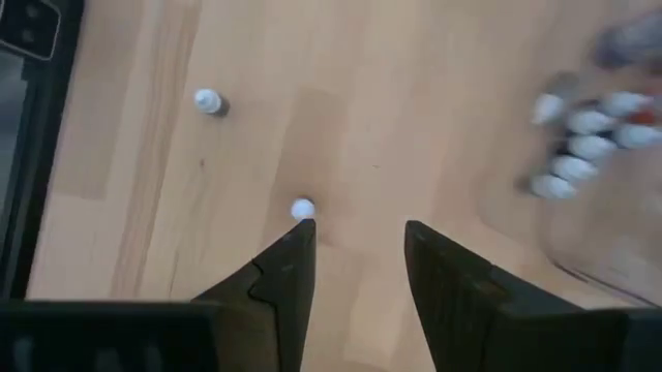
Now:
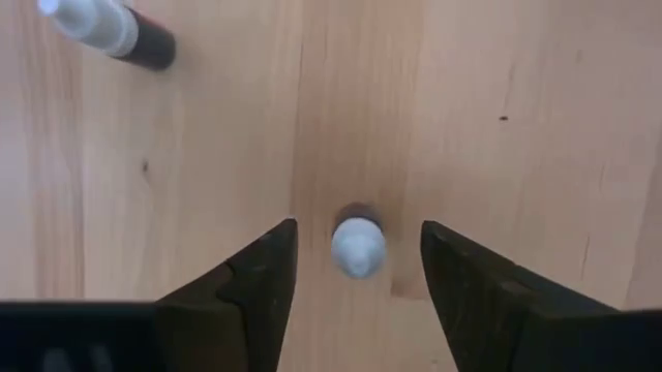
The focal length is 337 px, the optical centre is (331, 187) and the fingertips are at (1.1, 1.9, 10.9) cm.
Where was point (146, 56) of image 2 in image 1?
[218, 113]
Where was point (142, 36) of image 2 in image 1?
[221, 107]
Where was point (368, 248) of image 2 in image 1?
[308, 215]
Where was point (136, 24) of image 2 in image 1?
[220, 102]
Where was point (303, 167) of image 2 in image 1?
[281, 173]
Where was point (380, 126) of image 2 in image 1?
[320, 160]
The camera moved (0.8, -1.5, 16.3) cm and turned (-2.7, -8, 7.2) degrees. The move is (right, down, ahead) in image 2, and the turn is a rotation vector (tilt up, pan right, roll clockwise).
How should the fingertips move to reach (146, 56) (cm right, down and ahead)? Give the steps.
Same point in image 1: (218, 113)
Lens distortion: small
Corrected for the turn = (218, 113) rotated by (2.7, 8, -7.2) degrees = (258, 111)
Shift in x = 258 - 146 = 112 px
Pixels from centre = 258 - 331 = -73 px
Depth = (focal length · move right - pixels from centre · move ahead) / shift = (337 · 0.8 - (-73) · 16.3) / 112 = (269.6 - (-1189.9)) / 112 = 1459.5 / 112 = 13.0 cm
Right of the camera = (x - centre x) · depth / focal length = (146 - 331) · 13.0 / 337 = -7.1 cm
Down from the camera = (y - centre y) · depth / focal length = (56 - 187) · 13.0 / 337 = -5.1 cm
Offset = (right, down, depth) - fingertips = (-7.1, -5.1, 13.0) - (1.1, 1.9, 10.9) = (-8.2, -7.0, 2.1) cm
If I closed now, would that point be between the fingertips? no
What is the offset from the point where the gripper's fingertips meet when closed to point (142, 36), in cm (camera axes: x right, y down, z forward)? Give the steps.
Same point in image 1: (221, 107)
Lens distortion: small
Corrected for the turn = (221, 107) rotated by (2.7, 8, -7.2) degrees = (260, 105)
Shift in x = 260 - 142 = 118 px
Pixels from centre = 260 - 331 = -71 px
Depth = (focal length · move right - pixels from centre · move ahead) / shift = (337 · 0.8 - (-71) · 16.3) / 118 = (269.6 - (-1157.3)) / 118 = 1426.9 / 118 = 12.1 cm
Right of the camera = (x - centre x) · depth / focal length = (142 - 331) · 12.1 / 337 = -6.8 cm
Down from the camera = (y - centre y) · depth / focal length = (36 - 187) · 12.1 / 337 = -5.4 cm
Offset = (right, down, depth) - fingertips = (-6.8, -5.4, 12.1) - (1.1, 1.9, 10.9) = (-7.9, -7.3, 1.2) cm
If I closed now, would that point be between the fingertips? no
